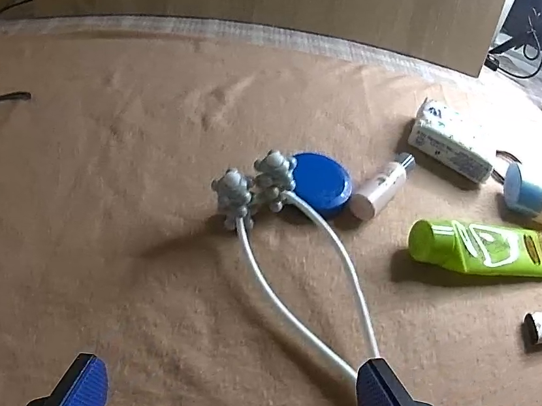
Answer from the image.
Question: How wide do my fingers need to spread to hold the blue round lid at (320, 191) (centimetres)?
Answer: Around 5.1 cm, I'd say.

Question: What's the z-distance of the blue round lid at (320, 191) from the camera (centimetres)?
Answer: That's 26.1 cm.

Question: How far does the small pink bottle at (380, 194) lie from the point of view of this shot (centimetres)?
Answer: It's roughly 26.0 cm from the lens.

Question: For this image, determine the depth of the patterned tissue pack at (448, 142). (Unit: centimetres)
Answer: Roughly 29.1 cm.

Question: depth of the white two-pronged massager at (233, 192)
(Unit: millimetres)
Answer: That's 221 mm.

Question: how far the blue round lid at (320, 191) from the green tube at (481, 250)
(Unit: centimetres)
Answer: Close to 12.4 cm.

